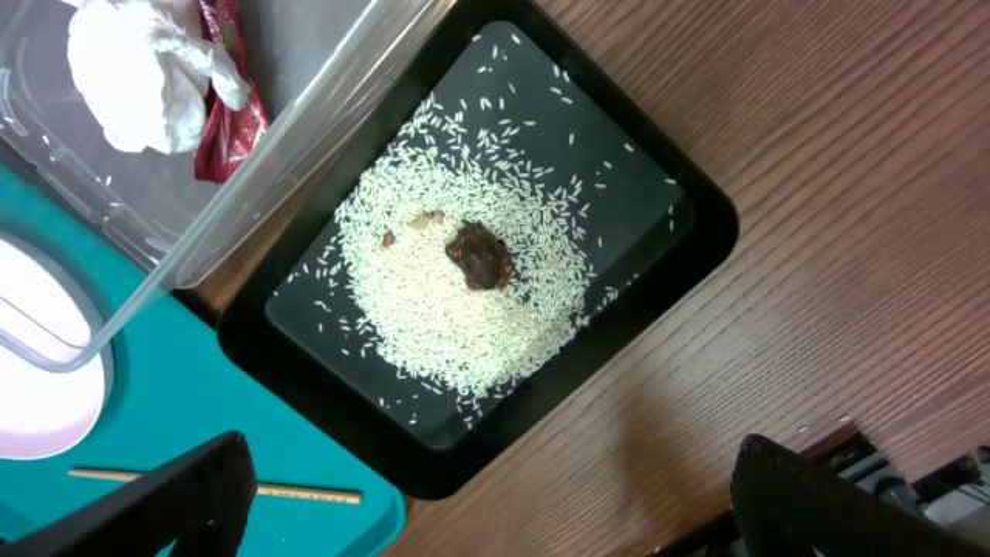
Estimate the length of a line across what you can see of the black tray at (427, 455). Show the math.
Real size ~ 27.7 cm
Edge pixels: (306, 415), (624, 97)
Size in pixels = sqrt((624 - 306)**2 + (415 - 97)**2) = 450 px
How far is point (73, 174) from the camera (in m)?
0.316
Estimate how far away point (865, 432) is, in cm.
33.8
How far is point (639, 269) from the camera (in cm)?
31.1
